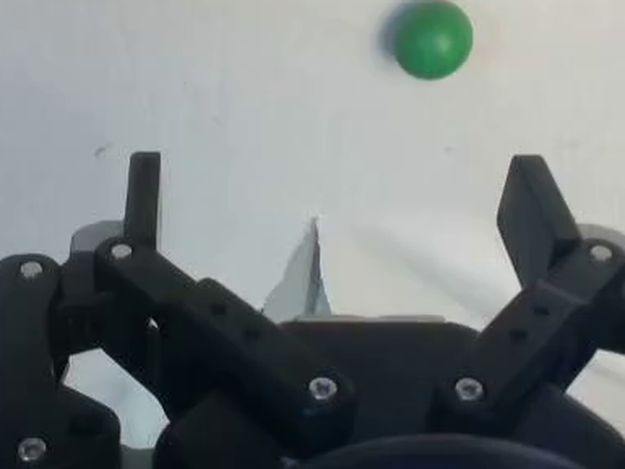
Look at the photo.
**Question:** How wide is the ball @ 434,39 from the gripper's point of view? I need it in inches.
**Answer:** 1.7 in wide.

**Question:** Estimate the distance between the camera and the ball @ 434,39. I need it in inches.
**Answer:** The depth is 21.4 in.

